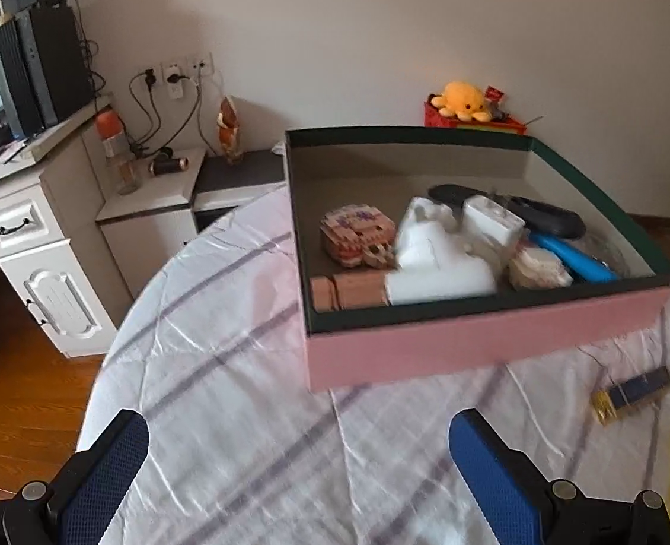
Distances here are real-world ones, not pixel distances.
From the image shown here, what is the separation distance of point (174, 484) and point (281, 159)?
1131 millimetres

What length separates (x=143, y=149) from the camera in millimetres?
1123

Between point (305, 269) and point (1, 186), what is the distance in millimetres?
891

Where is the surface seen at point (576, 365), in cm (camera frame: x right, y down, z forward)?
(15.9, 5.5, 19.5)

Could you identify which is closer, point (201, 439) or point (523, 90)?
point (201, 439)

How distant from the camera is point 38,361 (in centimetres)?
98.4

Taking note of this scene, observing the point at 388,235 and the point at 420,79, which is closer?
the point at 388,235

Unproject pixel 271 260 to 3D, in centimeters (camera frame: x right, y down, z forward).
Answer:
(-4.6, -0.9, 26.4)

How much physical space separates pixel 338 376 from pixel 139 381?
11.4cm

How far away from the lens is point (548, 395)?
0.590 ft

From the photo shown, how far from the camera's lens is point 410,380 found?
190mm

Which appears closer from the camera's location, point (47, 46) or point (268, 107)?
point (47, 46)

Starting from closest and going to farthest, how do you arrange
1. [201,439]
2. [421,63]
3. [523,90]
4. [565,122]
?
[201,439] < [421,63] < [523,90] < [565,122]

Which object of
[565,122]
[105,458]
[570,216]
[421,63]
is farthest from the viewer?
[565,122]

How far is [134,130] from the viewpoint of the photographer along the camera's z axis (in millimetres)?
1074

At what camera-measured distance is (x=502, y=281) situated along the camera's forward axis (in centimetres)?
23.7

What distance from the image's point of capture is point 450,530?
126mm

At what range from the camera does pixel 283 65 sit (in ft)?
3.47

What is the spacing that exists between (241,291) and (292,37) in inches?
42.84

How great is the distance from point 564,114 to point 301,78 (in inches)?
45.36

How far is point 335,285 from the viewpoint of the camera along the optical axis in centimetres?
17.9

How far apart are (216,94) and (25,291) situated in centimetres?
86.9

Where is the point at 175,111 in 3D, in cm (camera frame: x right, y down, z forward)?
(-52.1, -56.1, 107.3)
